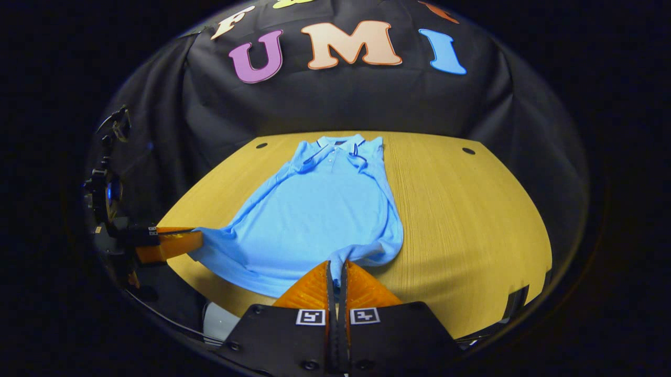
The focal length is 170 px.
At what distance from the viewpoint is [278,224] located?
0.969 ft

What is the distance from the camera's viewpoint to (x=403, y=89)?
0.50m

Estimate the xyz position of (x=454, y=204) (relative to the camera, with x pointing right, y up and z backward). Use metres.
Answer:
(0.243, -0.027, -0.281)

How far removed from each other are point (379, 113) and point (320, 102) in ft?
0.81

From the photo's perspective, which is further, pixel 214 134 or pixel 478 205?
pixel 214 134

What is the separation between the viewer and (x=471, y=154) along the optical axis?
43.3 centimetres

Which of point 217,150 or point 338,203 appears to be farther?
point 217,150

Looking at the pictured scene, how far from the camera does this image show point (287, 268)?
0.732 feet

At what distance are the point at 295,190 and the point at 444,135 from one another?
67.9cm

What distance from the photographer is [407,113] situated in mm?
569

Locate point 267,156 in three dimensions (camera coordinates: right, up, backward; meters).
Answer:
(-0.244, 0.145, -0.548)

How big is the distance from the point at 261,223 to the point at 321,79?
626 millimetres

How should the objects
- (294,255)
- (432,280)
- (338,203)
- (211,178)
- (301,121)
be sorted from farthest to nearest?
(301,121) → (211,178) → (338,203) → (294,255) → (432,280)

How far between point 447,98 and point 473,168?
1.255ft

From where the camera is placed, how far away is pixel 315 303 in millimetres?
74

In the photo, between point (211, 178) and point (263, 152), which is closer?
point (211, 178)

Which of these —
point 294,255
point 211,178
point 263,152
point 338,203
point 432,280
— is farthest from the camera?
point 263,152

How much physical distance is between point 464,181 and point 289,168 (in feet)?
1.52

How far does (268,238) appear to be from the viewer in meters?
0.27

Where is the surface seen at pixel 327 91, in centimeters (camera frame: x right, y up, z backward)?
(-3.4, 45.9, -55.9)

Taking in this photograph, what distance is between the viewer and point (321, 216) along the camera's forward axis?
0.30 m

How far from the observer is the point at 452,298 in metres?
0.14

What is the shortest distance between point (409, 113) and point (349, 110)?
0.25 metres
